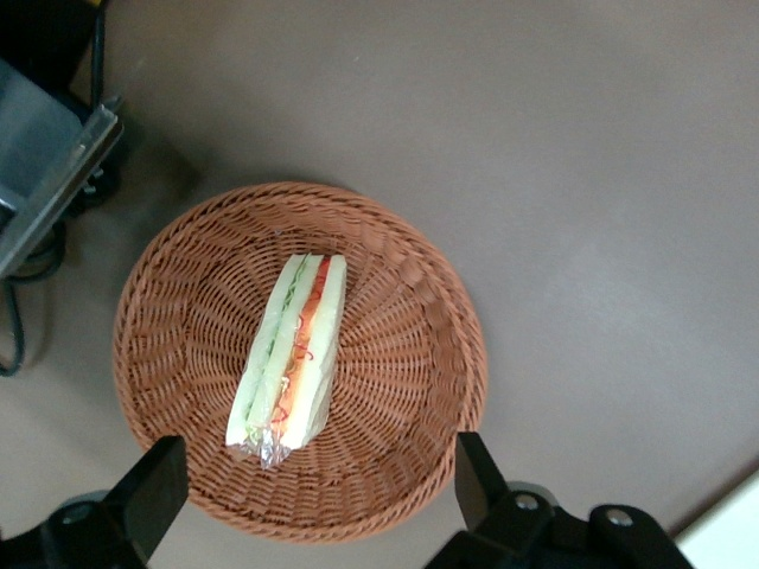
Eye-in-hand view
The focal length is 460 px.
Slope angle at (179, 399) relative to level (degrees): 59
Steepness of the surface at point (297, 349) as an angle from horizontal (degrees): 44
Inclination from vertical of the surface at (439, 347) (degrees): 29
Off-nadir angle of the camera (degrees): 12
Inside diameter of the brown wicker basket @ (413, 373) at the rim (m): 0.272
